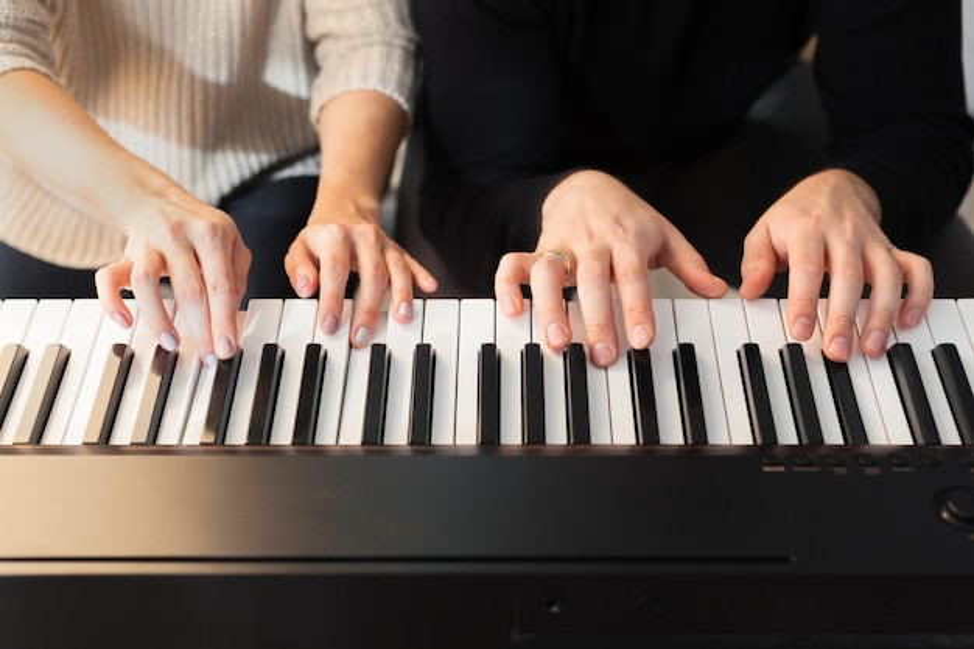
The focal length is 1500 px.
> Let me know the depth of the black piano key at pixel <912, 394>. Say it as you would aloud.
nine hundred twenty-two millimetres
